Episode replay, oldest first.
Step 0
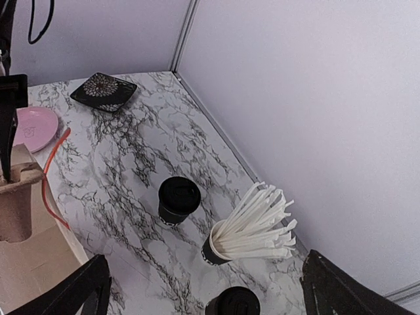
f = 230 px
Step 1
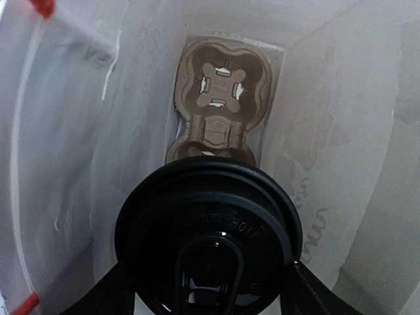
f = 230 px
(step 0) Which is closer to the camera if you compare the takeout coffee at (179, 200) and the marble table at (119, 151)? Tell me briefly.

The takeout coffee sits closer.

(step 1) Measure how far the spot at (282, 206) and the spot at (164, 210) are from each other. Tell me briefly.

Around 5 centimetres, point to point.

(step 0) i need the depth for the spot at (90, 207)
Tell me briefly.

That's 48 centimetres.

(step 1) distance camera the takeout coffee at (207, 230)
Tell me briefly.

The takeout coffee at (207, 230) sits about 8 centimetres away.

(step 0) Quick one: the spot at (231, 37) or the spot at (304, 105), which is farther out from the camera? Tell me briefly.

The spot at (231, 37) is further away.

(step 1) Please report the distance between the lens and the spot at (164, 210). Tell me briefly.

8 centimetres or so.

